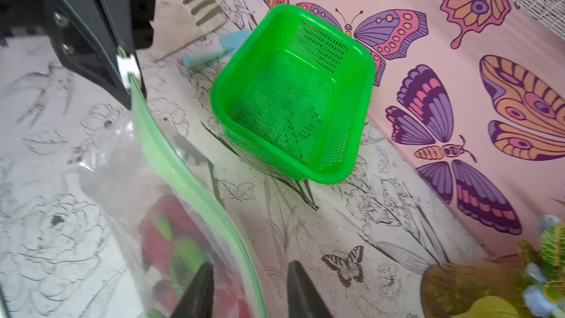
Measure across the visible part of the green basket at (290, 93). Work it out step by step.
Real size: about 26.6 cm
Opposite edges: (237, 52), (360, 135)
Size in pixels = sqrt((360 - 237)^2 + (135 - 52)^2) = 148 px
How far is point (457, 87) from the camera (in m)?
0.46
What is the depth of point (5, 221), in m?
0.31
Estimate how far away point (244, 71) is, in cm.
46.1
